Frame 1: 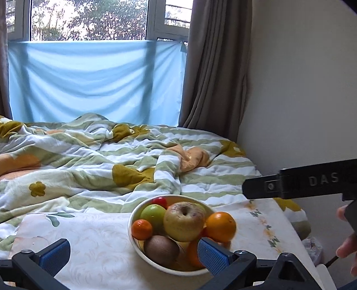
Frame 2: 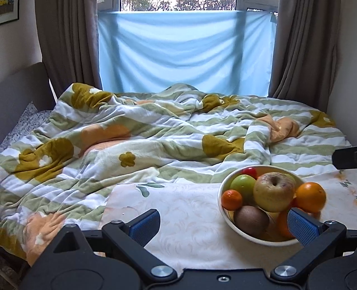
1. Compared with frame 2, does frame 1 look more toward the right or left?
right
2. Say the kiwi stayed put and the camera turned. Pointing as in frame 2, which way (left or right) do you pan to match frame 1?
right
